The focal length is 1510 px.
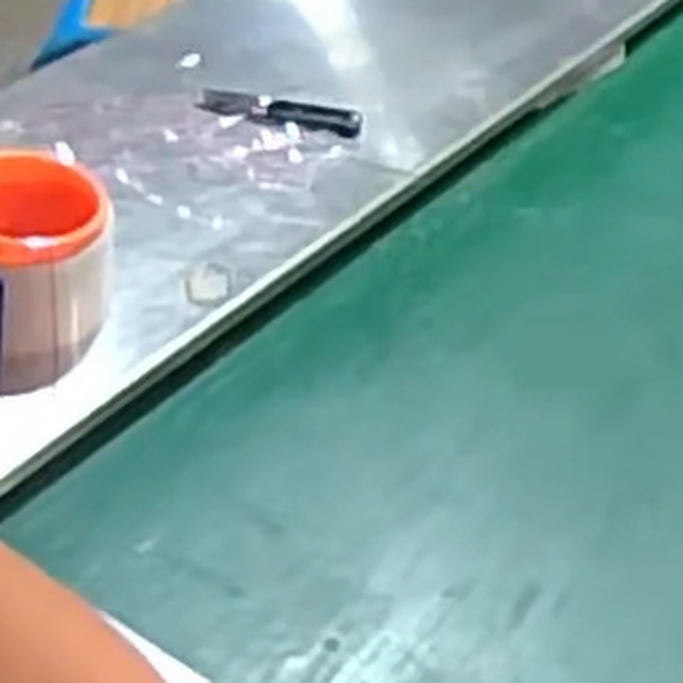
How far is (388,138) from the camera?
0.963 m

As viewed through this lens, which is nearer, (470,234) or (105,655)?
(105,655)

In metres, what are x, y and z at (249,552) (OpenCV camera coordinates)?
(-0.044, 0.100, 0.721)

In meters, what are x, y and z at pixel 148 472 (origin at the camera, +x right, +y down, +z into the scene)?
(-0.095, 0.064, 0.749)

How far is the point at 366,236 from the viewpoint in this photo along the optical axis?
0.901 m

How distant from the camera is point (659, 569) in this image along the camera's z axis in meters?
0.745

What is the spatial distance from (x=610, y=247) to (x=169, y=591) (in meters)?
0.391

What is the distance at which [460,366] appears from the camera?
2.755ft

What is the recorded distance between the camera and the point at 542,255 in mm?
923

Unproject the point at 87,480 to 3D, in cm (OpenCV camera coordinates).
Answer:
(-12.2, 6.7, 73.5)

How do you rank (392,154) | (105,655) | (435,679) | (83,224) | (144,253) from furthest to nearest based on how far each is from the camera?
(392,154) → (144,253) → (83,224) → (435,679) → (105,655)

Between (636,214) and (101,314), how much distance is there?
0.369 m

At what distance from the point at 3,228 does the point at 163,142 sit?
0.211 meters

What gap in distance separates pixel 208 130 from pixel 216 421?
0.238 metres

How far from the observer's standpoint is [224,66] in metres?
0.997

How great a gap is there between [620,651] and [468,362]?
203 millimetres

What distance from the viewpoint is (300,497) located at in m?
0.754

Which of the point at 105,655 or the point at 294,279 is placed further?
the point at 294,279

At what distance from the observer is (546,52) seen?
1074 mm

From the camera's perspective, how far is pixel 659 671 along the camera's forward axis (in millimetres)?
694

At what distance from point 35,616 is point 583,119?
70.3cm

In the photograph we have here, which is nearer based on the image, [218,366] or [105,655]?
[105,655]

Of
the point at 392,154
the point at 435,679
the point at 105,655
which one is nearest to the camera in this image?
the point at 105,655
